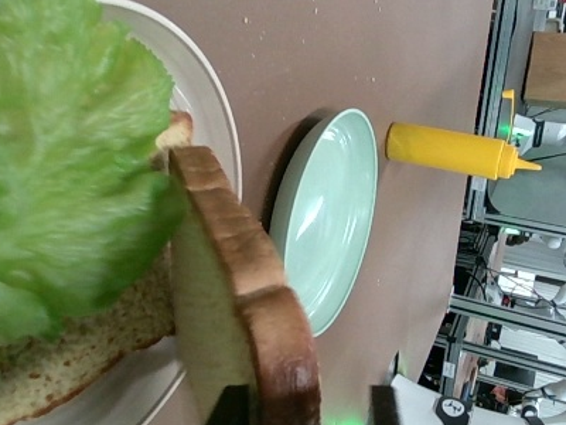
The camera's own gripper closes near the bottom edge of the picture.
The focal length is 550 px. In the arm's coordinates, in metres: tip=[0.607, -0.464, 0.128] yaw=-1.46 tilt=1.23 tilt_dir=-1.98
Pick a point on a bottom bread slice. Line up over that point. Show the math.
Bottom bread slice: pixel (27, 357)
Going straight down, the gripper lands at: (309, 416)
Error right in the image ≈ -0.004 m
Error up in the image ≈ -0.017 m (measured parallel to the ground, though from here the point appears above the landing spot)
Image right, in the arm's axes = (cos(yaw), sin(yaw)) = (cos(-1.46), sin(-1.46)) = (0.111, -0.994)
Image up, in the arm's axes = (-sin(yaw), cos(yaw)) = (0.994, 0.111)
Move = error right × image right + error up × image up = -0.004 × (0.111, -0.994) + (-0.017) × (0.994, 0.111) = (-0.017, 0.002) m
New position = tip + move = (0.607, -0.464) + (-0.017, 0.002) = (0.590, -0.462) m
Distance to move = √((-0.017)² + 0.002²) = 0.017 m
Lined up before the move (within 0.02 m)? 0.017 < 0.02, so yes
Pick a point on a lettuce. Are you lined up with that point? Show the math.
Lettuce: pixel (21, 174)
Going straight down, the gripper lands at: (309, 416)
Error right in the image ≈ 0.011 m (measured parallel to the ground, though from here the point appears left of the landing spot)
Error up in the image ≈ 0.058 m
Image right, in the arm's axes = (cos(yaw), sin(yaw)) = (cos(-1.46), sin(-1.46)) = (0.111, -0.994)
Image up, in the arm's axes = (-sin(yaw), cos(yaw)) = (0.994, 0.111)
Move = error right × image right + error up × image up = 0.011 × (0.111, -0.994) + 0.058 × (0.994, 0.111) = (0.059, -0.004) m
New position = tip + move = (0.607, -0.464) + (0.059, -0.004) = (0.666, -0.468) m
Distance to move = √(0.059² + (-0.004)²) = 0.059 m
Lined up (within 0.02 m)? 0.059 ≥ 0.02, so no
